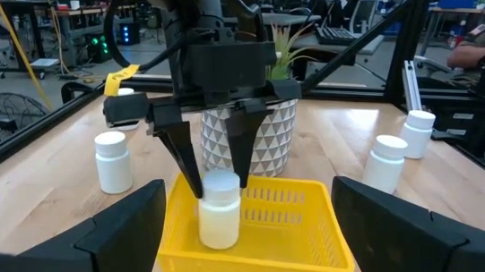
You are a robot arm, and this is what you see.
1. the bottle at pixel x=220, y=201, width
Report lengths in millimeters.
37 mm.
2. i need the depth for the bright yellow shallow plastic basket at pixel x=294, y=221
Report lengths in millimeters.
308 mm.
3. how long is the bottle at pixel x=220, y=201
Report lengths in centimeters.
7.8 cm.
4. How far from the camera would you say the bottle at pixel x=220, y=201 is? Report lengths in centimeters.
25.6 cm.
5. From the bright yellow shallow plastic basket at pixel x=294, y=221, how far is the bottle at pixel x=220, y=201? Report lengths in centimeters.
10.0 cm.
